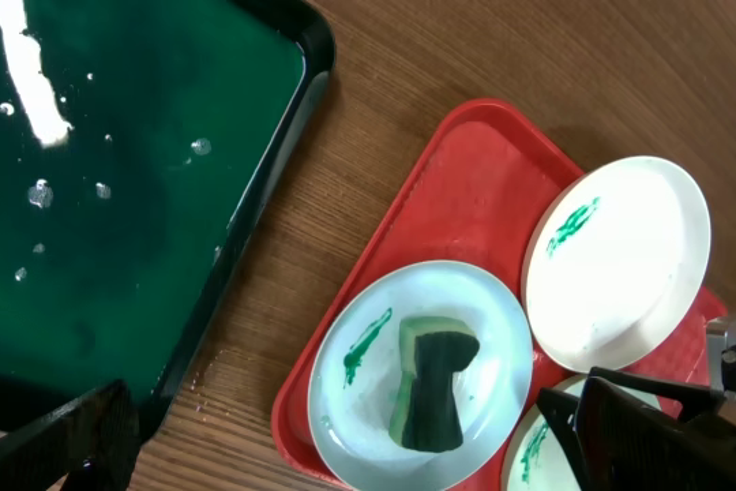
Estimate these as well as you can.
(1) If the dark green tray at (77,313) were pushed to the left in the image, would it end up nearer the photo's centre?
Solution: No.
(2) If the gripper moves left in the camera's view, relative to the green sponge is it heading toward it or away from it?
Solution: Away from it.
